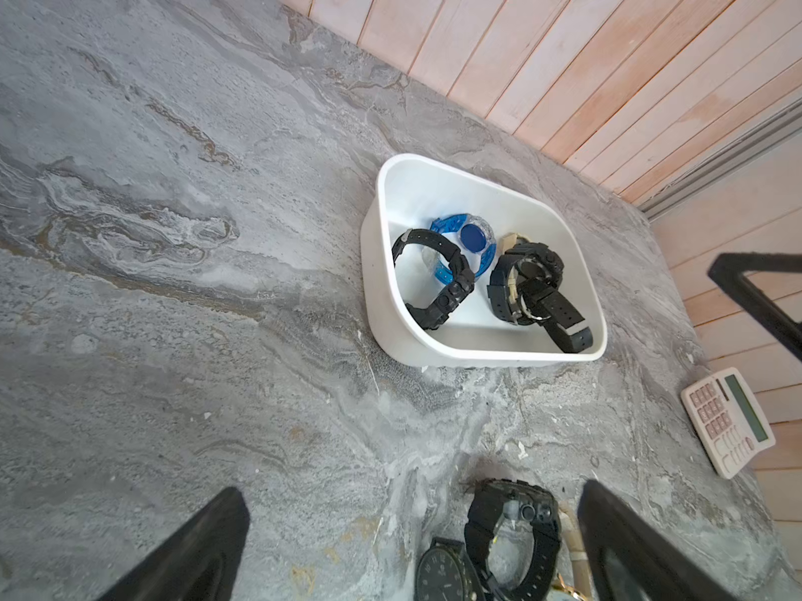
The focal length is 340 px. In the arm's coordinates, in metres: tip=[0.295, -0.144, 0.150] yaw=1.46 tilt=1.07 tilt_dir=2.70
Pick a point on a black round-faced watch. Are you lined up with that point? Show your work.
Black round-faced watch: pixel (445, 581)
Going straight down, the gripper lands at: (295, 504)
Error right in the picture ≈ 0.090 m
Error up in the picture ≈ -0.038 m
Picture right, in the arm's axes = (cos(yaw), sin(yaw)) = (cos(1.46), sin(1.46)) = (0.111, 0.994)
Picture up, in the arm's axes = (-sin(yaw), cos(yaw)) = (-0.994, 0.111)
Move = error right × picture right + error up × picture up = 0.090 × (0.111, 0.994) + (-0.038) × (-0.994, 0.111) = (0.048, 0.085) m
Target = tip + move = (0.295, -0.144) + (0.048, 0.085) = (0.343, -0.059) m
Distance to move = √(0.048² + 0.085²) = 0.098 m
Lined up (within 0.02 m)? 0.098 ≥ 0.02, so no
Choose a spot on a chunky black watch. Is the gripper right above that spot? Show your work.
Chunky black watch: pixel (432, 316)
Going straight down, the gripper lands at: (295, 504)
Error right in the picture ≈ 0.075 m
Error up in the picture ≈ 0.119 m
Picture right, in the arm's axes = (cos(yaw), sin(yaw)) = (cos(1.46), sin(1.46)) = (0.111, 0.994)
Picture up, in the arm's axes = (-sin(yaw), cos(yaw)) = (-0.994, 0.111)
Move = error right × picture right + error up × picture up = 0.075 × (0.111, 0.994) + 0.119 × (-0.994, 0.111) = (-0.110, 0.088) m
Target = tip + move = (0.295, -0.144) + (-0.110, 0.088) = (0.185, -0.056) m
Distance to move = √((-0.110)² + 0.088²) = 0.141 m
Lined up (within 0.02 m)? 0.141 ≥ 0.02, so no
